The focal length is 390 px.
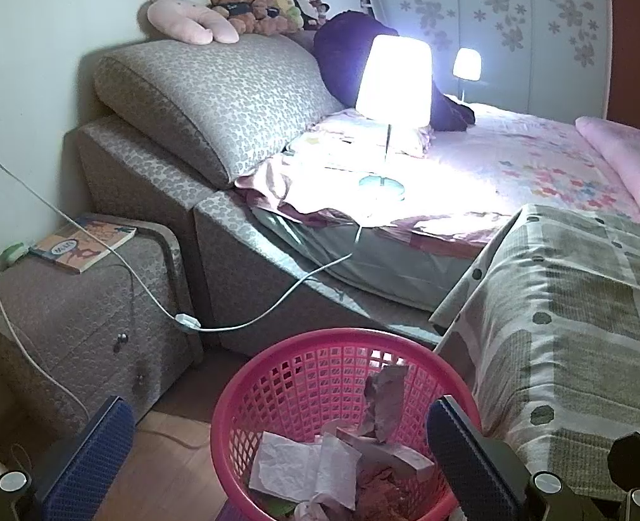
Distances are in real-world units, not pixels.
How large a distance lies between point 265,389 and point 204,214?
59.3 cm

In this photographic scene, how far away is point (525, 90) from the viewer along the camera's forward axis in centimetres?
302.2

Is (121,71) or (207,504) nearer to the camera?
(207,504)

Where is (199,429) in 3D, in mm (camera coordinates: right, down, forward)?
(-294, 415, 869)

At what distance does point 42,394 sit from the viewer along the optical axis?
0.591 meters

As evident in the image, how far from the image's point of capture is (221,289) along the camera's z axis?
931mm

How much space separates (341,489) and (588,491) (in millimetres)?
194

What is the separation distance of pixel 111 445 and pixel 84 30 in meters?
1.182

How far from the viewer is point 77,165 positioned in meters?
0.925

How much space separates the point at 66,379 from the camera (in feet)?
2.038

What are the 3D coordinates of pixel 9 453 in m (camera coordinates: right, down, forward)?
(-0.847, 0.515, 0.721)

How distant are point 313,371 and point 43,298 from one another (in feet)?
1.978

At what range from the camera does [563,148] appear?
4.598 ft

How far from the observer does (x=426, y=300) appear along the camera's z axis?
806 millimetres

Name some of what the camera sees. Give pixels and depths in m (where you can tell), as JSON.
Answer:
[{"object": "pink mesh basket", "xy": [279, 377]}, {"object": "lit lamp", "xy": [390, 79], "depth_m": 0.742}, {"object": "book", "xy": [83, 245], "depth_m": 0.800}, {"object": "checked blanket", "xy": [614, 333], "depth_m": 0.267}, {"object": "bedside cabinet", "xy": [95, 314], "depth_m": 0.686}]

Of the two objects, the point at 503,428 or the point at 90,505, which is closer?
the point at 90,505

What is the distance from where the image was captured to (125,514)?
649 mm

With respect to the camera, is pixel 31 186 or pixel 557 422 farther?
pixel 31 186
